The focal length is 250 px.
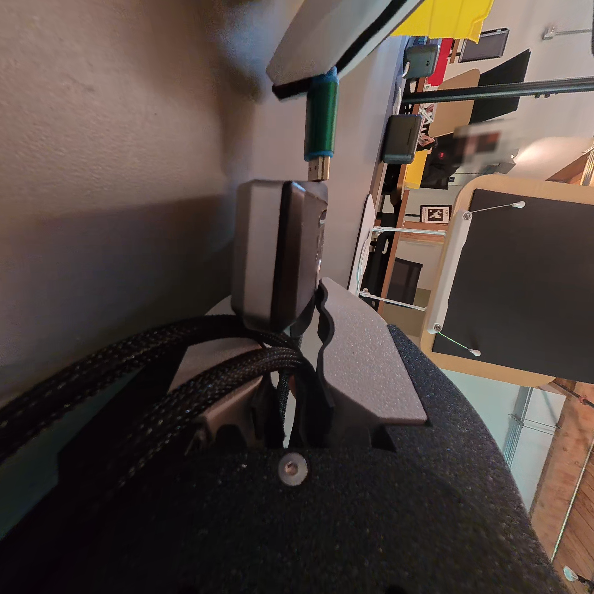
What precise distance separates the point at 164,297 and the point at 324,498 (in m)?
0.077

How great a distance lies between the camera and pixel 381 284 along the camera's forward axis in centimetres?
177.3

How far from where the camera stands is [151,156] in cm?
7.4

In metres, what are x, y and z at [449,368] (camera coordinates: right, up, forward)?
(0.280, -0.131, 0.457)

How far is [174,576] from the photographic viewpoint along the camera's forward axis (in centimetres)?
3.8

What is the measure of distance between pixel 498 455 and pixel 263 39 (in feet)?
0.545

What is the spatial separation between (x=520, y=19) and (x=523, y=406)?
5.643 metres

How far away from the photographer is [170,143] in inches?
3.07

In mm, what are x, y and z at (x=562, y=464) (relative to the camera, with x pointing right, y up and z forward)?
(3443, -2170, 3234)

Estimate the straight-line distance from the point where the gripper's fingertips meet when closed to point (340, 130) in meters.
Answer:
0.169

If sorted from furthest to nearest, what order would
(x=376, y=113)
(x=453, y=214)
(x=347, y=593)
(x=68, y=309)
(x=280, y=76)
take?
(x=453, y=214), (x=376, y=113), (x=280, y=76), (x=68, y=309), (x=347, y=593)

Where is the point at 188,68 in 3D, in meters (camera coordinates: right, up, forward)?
(-0.034, 0.072, 0.078)

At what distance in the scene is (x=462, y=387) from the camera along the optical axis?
13.584 feet

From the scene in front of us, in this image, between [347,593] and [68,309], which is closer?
[347,593]

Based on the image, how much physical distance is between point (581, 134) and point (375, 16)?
5.646m

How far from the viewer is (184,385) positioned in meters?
0.063

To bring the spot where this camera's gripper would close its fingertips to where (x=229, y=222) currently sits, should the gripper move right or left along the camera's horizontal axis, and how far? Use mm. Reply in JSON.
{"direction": "left", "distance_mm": 29}

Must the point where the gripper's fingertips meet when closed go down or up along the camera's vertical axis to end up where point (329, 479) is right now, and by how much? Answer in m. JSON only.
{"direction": "down", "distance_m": 0.044}

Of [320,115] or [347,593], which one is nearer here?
[347,593]

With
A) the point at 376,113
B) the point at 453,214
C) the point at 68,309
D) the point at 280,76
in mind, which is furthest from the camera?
the point at 453,214

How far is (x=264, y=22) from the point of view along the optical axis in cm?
10.5

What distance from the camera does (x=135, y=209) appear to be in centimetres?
7.2

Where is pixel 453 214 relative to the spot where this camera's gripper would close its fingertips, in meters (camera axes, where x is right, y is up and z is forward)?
(0.268, 0.133, 0.280)

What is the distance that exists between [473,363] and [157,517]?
1.760 ft

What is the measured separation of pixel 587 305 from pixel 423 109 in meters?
1.680

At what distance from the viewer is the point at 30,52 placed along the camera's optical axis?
0.048 metres
